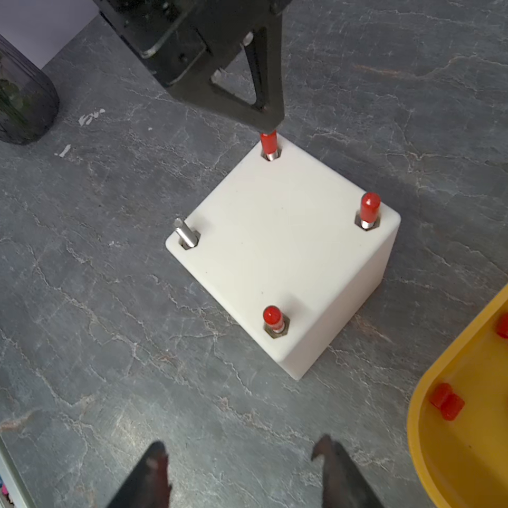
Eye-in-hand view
* **the tray at (414, 410) left or right of hand:** right
* **camera depth of the bare stud at (186, 233) (centimeters):** 22.5
* **the tray at (414, 410) forward offset from the fingertips along the approach axis (centimeters):** 9.0
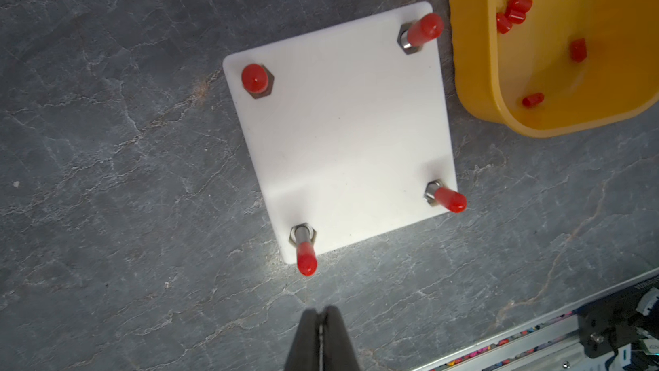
* **the white box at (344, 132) left or right of hand:** right
* **camera depth of the white box (centimeters):** 14.1
